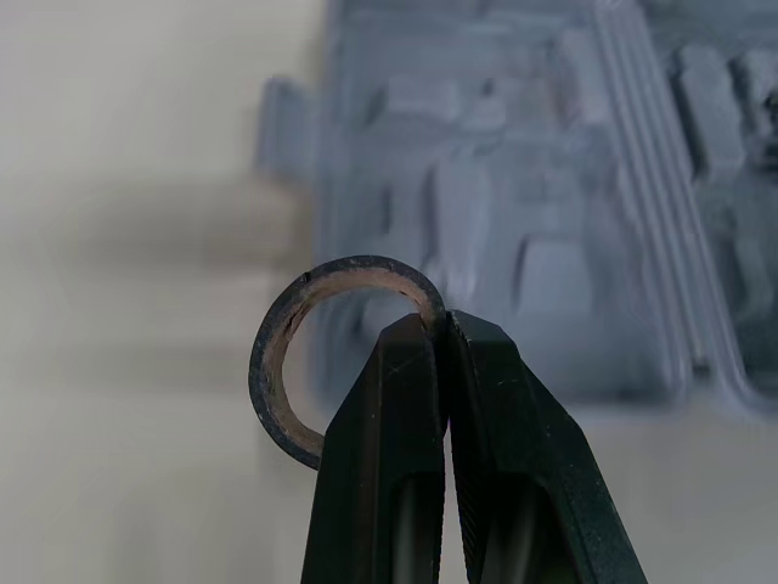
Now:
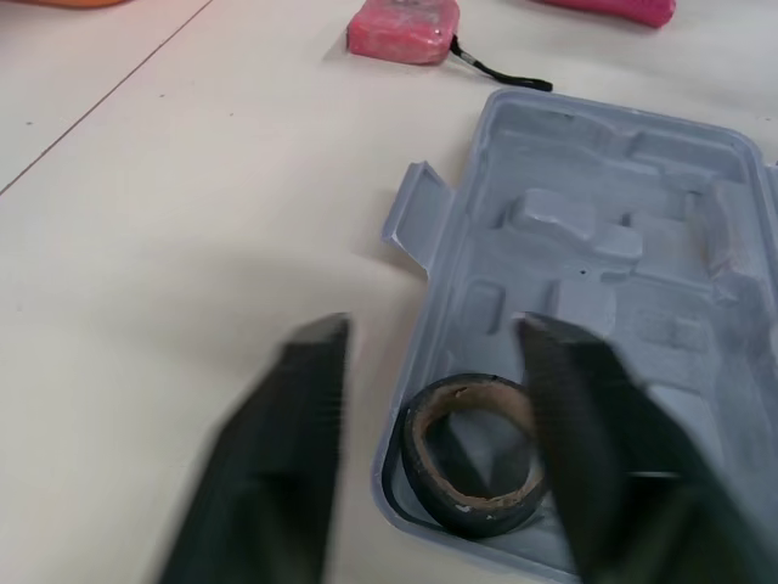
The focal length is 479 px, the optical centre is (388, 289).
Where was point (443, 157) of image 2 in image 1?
[299, 58]
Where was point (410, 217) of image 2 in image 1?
[279, 139]
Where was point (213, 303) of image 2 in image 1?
[110, 273]
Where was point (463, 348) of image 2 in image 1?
[363, 252]
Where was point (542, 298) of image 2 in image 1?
[424, 188]
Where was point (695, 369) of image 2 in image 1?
[564, 217]
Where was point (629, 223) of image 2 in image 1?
[491, 90]
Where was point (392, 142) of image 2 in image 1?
[241, 53]
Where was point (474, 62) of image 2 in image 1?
out of view
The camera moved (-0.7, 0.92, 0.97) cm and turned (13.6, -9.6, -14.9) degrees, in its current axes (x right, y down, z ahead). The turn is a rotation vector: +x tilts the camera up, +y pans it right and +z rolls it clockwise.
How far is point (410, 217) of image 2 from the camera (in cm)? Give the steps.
In image 1: (279, 139)
Lens distortion: small
Without the rotation = (279, 139) rotated by (-13.6, 9.6, 14.9) degrees = (389, 247)
Parallax in y = 247 - 217 = 30 px
Pixels from centre = 247 - 289 = -42 px
Depth = (focal length * move down - pixels from centre * move ahead) / parallax = (479 * 0.92 - (-42) * 0.97) / 30 = (440.68 - (-40.74)) / 30 = 481.42 / 30 = 16.0 cm
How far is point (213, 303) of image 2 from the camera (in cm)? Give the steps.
In image 1: (110, 273)
Lens distortion: small
Without the rotation = (110, 273) rotated by (-13.6, 9.6, 14.9) degrees = (205, 327)
Parallax in y = 327 - 303 = 24 px
Pixels from centre = 327 - 289 = 38 px
Depth = (focal length * move down - pixels from centre * move ahead) / parallax = (479 * 0.92 - 38 * 0.97) / 24 = (440.68 - 36.86) / 24 = 403.82 / 24 = 16.8 cm
